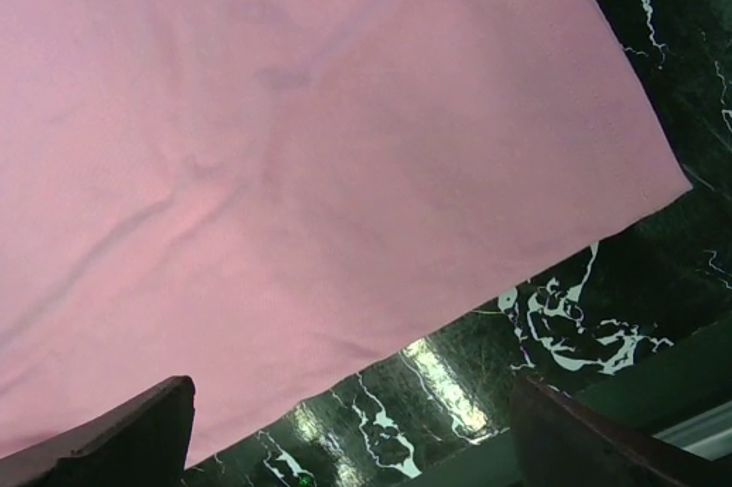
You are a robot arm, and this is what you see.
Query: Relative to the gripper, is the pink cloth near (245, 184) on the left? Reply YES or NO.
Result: YES
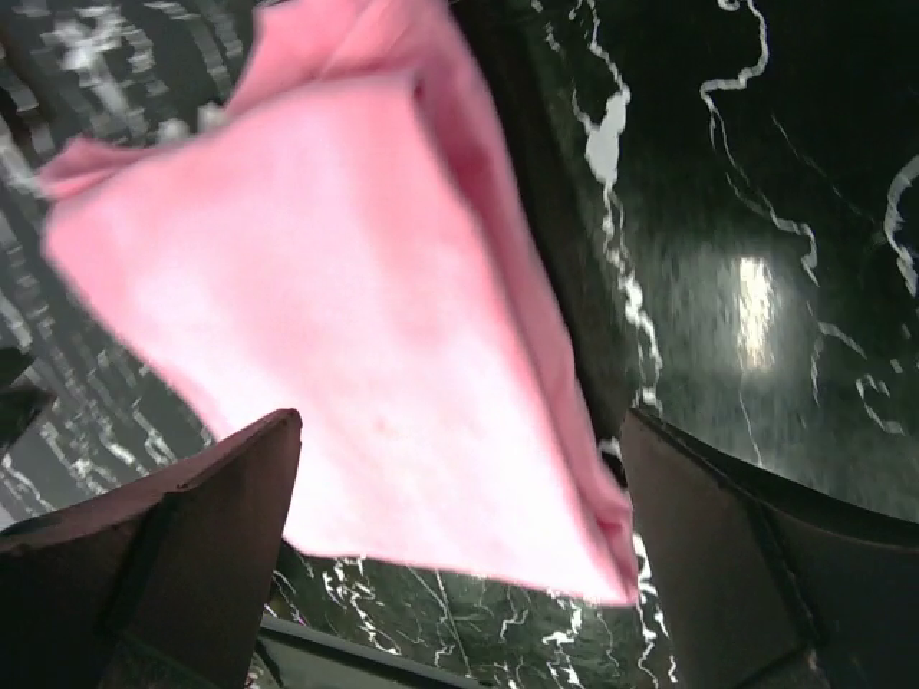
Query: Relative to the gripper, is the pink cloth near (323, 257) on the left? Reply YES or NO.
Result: YES
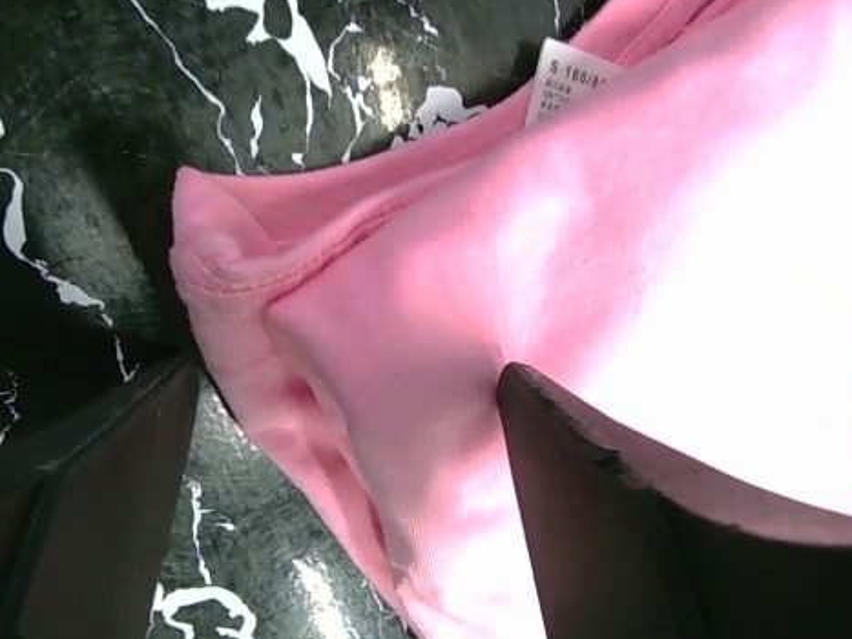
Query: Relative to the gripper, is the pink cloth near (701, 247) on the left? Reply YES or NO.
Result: NO
